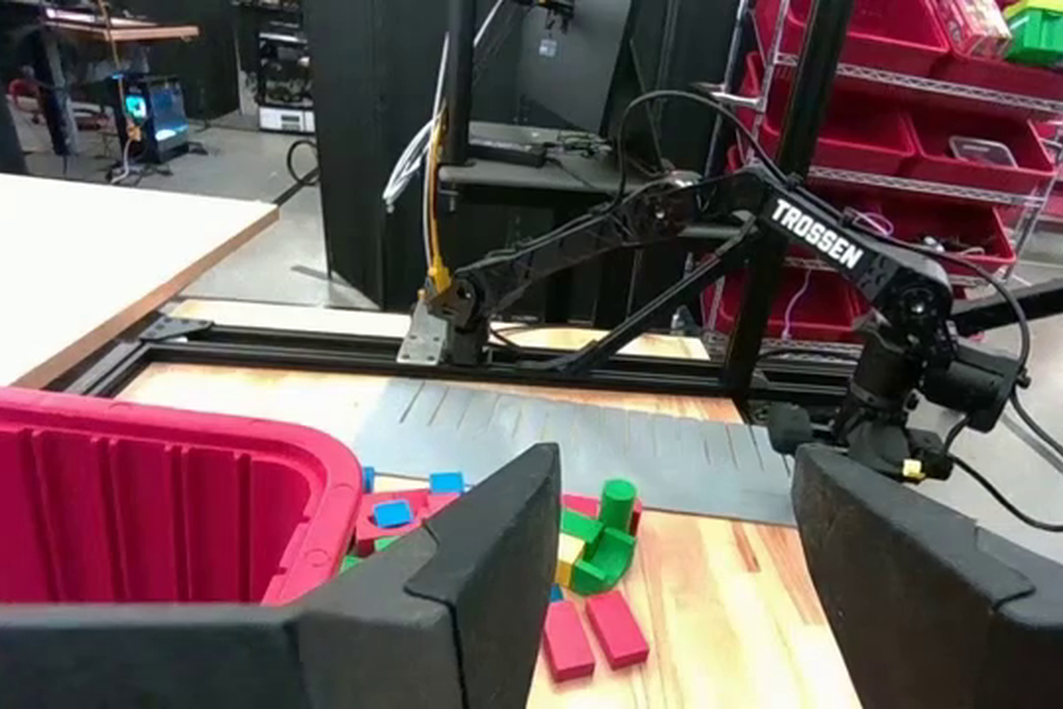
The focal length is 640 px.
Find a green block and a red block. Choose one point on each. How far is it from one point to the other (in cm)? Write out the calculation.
Green block: at (581, 524), depth ≈ 57.2 cm
Red block: at (611, 619), depth ≈ 50.3 cm
Gap in the image plane ≈ 6.4 cm
Depth gap = 57.2 - 50.3 = 6.9 cm
Straight-line distance = √(gap in the image plane² + depth gap²) = √(6.4² + 6.9²) = 9.4 cm
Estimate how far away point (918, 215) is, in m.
2.447
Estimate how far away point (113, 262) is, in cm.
86.5
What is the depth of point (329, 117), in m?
2.606
